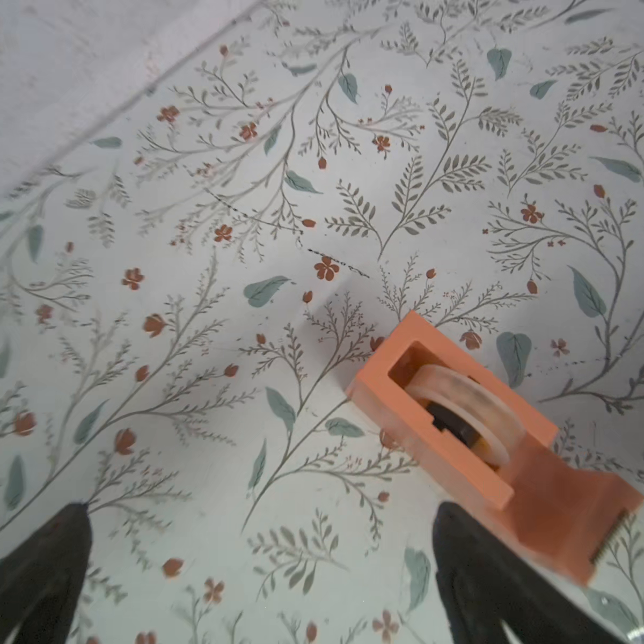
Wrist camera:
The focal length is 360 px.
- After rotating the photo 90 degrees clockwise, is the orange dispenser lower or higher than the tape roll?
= lower
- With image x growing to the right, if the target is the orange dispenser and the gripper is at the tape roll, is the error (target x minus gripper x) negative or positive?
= positive
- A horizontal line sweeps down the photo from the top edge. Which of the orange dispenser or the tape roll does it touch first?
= the tape roll
